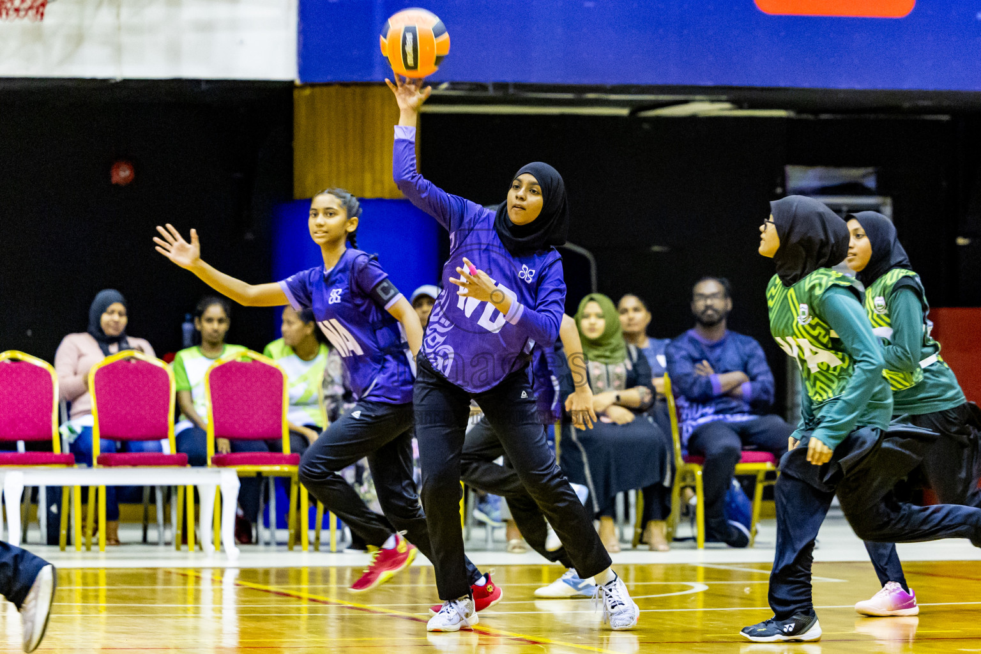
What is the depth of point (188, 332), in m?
22.69
